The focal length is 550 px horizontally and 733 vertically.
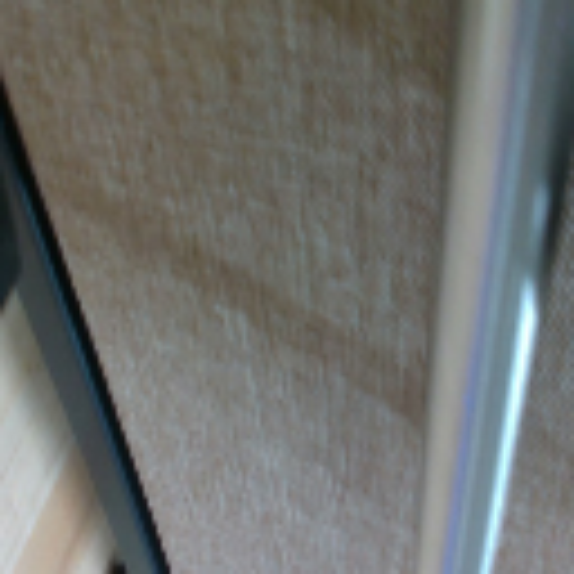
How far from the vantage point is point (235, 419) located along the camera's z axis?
0.430ft

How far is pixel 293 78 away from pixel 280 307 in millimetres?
36

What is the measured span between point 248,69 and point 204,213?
25 millimetres

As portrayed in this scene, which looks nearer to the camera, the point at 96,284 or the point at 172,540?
the point at 96,284

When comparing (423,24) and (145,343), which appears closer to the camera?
(423,24)

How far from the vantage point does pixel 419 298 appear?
9.3cm

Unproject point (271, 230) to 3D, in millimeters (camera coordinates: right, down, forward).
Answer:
(-3, -7, 98)

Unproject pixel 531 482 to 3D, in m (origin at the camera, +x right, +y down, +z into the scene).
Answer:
(0.045, 0.027, 0.103)

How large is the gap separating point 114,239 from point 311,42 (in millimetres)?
58

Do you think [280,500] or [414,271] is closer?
[414,271]

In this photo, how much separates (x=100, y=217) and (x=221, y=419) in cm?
4.6

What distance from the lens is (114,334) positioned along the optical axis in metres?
0.13

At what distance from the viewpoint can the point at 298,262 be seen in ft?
0.33

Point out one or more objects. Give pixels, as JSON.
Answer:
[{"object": "silver bar handle", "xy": [486, 293]}]

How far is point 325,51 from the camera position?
0.08m

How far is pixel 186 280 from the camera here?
113mm

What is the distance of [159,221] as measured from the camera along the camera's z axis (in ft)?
0.35

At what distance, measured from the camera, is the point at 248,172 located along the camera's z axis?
94mm
